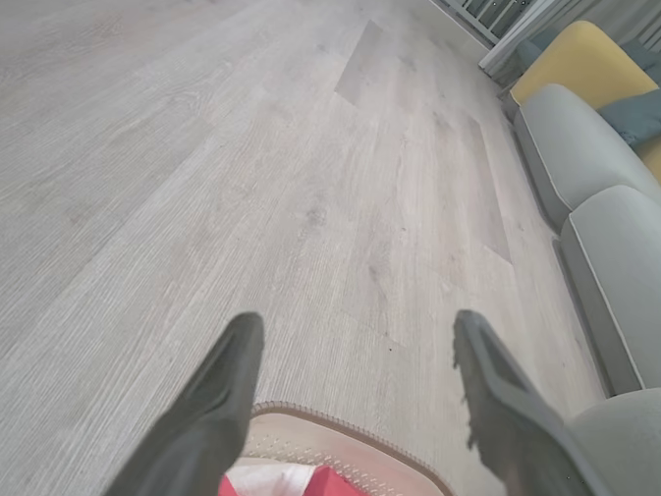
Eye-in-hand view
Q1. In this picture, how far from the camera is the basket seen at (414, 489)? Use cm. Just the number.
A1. 54.1

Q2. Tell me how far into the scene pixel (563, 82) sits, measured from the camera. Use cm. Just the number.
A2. 287.3

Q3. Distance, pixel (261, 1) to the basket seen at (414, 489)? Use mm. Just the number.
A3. 1786

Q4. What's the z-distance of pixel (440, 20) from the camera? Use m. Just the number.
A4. 3.704

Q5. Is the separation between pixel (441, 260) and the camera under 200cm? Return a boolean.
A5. true

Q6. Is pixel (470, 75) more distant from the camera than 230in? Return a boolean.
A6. false

